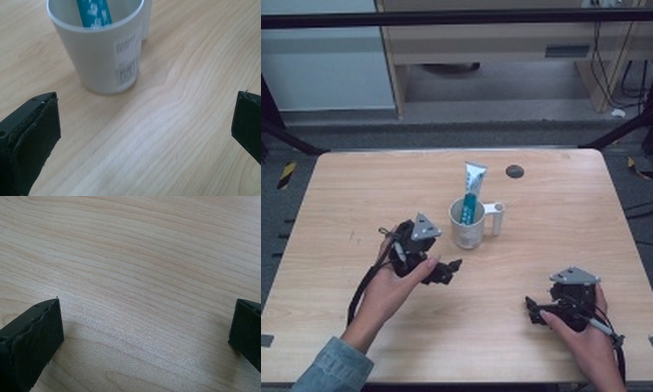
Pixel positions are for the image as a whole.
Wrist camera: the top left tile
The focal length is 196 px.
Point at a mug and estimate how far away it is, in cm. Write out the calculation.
Pixel: (100, 44)
Opposite edges: (60, 37), (140, 37)
Span in pixels = 140 - 60 = 80 px
Real span: about 6.3 cm
Distance = focal length * real span / span in pixels = 196 * 6.3 / 80 = 15.4 cm
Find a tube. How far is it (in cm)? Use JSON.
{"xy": [92, 3], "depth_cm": 15.3}
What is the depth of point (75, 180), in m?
0.173
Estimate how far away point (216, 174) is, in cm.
17.2
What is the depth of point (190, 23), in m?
0.273
